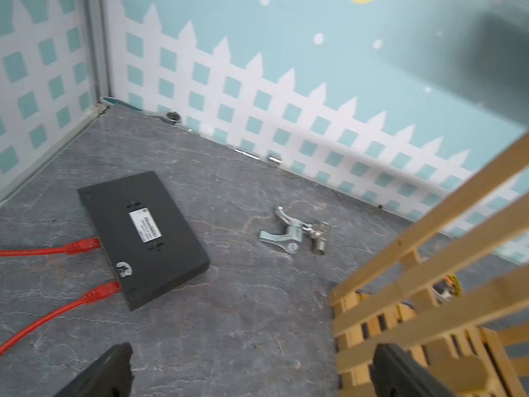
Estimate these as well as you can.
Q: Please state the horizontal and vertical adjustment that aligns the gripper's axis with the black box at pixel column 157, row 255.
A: Left by 10.6 cm, then down by 7.9 cm.
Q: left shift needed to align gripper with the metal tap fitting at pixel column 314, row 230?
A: No.
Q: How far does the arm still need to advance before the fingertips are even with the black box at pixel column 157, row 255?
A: About 17.8 cm.
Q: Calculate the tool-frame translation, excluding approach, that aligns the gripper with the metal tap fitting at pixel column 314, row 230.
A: Right by 10.5 cm, then down by 11.0 cm.
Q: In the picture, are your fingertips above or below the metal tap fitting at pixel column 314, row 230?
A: Below.
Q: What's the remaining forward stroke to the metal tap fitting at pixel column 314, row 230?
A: About 28.8 cm.
